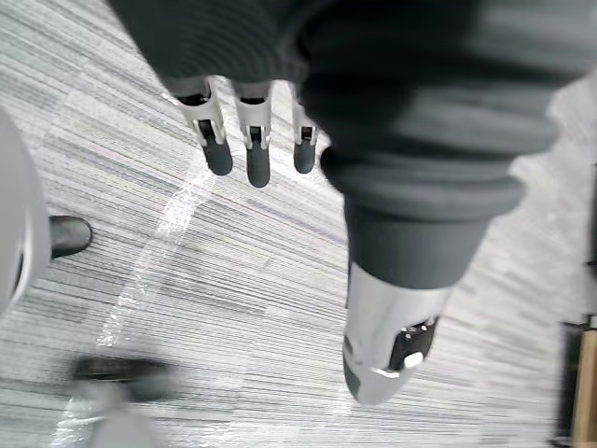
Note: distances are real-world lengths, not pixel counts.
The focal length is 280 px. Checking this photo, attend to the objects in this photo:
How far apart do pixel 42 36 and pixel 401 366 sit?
0.676 metres

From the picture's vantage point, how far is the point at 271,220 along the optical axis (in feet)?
2.128

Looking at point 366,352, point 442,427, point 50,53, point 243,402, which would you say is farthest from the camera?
point 442,427

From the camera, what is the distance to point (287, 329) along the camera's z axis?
66.6 cm

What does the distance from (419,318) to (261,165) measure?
0.445 feet

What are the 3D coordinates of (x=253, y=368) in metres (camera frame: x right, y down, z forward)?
(-0.114, 0.304, 0.624)

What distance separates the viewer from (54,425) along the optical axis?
1.498 feet

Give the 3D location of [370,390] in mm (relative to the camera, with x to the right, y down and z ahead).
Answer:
(23, 55, 97)

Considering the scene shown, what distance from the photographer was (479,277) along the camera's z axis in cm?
106.5

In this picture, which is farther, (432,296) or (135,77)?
(135,77)

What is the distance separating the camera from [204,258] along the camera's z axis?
1.898ft

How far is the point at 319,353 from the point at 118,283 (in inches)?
18.54

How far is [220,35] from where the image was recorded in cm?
6.1

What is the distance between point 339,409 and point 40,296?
0.685 meters

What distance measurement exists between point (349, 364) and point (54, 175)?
0.574m

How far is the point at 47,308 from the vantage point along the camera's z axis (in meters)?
0.459

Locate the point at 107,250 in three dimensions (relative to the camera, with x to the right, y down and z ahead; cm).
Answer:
(-34.7, 3.6, 49.9)

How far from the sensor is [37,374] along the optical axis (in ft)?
1.476

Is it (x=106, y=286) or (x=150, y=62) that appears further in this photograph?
(x=106, y=286)

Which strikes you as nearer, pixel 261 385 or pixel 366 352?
pixel 366 352

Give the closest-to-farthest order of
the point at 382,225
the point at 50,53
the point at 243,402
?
the point at 382,225 < the point at 50,53 < the point at 243,402

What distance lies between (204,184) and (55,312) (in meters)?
0.327

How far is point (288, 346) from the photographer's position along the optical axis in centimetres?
66.6
